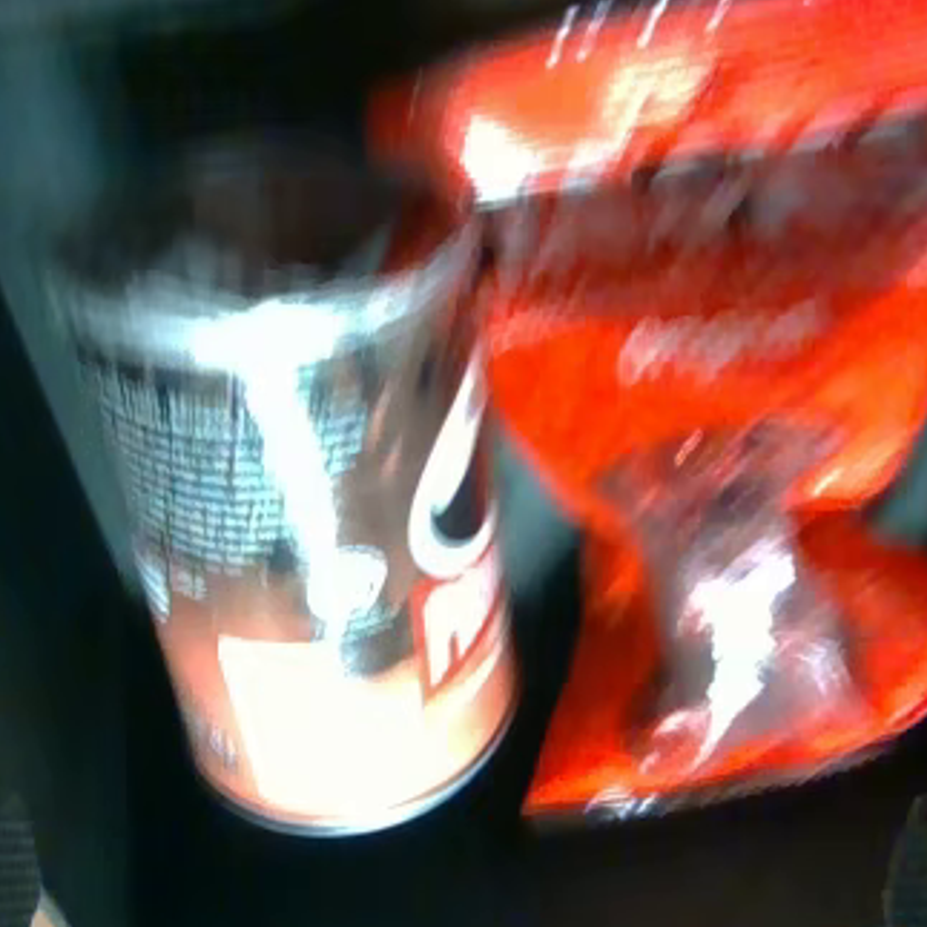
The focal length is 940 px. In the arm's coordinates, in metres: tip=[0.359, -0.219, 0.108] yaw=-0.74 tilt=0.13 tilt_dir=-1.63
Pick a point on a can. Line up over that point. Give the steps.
Can: at (259, 294)
Where the gripper would land: (422, 574)
Offset right in the picture ≈ -0.019 m
Offset up in the picture ≈ 0.042 m
Picture right, in the arm's axes = (cos(yaw), sin(yaw)) = (cos(-0.74), sin(-0.74)) = (0.738, -0.674)
Picture up, in the arm's axes = (-sin(yaw), cos(yaw)) = (0.674, 0.738)
Move = offset right × picture right + offset up × picture up = -0.019 × (0.738, -0.674) + 0.042 × (0.674, 0.738) = (0.014, 0.044) m
New position = tip + move = (0.359, -0.219) + (0.014, 0.044) = (0.373, -0.175) m
Length of the move = √(0.014² + 0.044²) = 0.046 m
Lined up already (within 0.02 m)? 0.046 ≥ 0.02, so no
